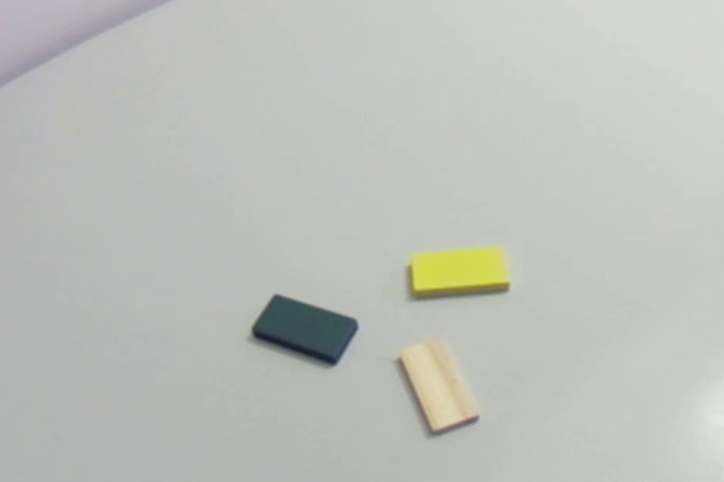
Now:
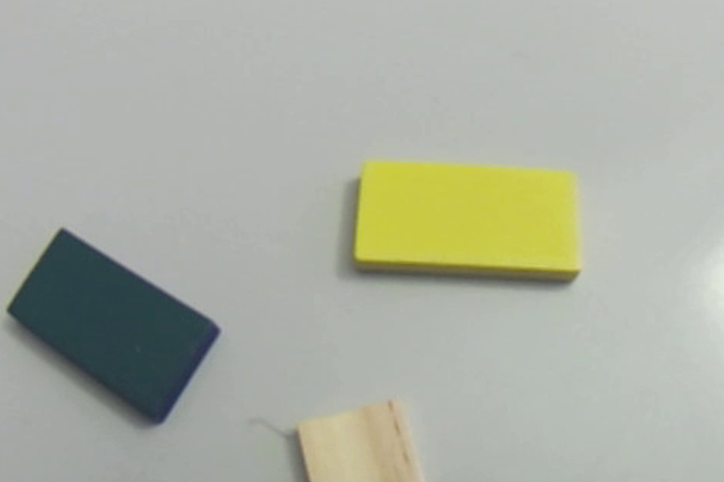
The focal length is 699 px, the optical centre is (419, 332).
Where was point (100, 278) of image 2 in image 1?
[300, 311]
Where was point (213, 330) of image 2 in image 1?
[356, 323]
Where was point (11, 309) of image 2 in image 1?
[253, 330]
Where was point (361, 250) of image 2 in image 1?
[416, 287]
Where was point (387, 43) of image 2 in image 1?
[413, 209]
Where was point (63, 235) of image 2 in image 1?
[277, 296]
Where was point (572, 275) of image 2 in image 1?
[507, 285]
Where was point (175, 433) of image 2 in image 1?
[342, 368]
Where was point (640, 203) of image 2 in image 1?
[536, 255]
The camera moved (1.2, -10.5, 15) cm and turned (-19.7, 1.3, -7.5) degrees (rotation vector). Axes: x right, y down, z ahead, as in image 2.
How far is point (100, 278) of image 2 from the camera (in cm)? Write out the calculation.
Match in image 1: (300, 311)
Lens distortion: too large to triangulate
Depth ~ 12.6 cm
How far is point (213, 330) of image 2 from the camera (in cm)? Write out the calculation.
Match in image 1: (356, 323)
Lens distortion: small
Corrected for the turn = (356, 323) rotated by (19.7, -1.3, 7.5) degrees = (353, 62)
Shift in y = 62 - 330 = -268 px
Pixels from centre = 62 - 332 = -270 px
Depth = (focal length * move down - pixels from centre * move ahead) / shift = (699 * (-10.5) - (-270) * 15) / (-268) = (-7339.5 - (-4050)) / (-268) = -3289.5 / (-268) = 12.3 cm
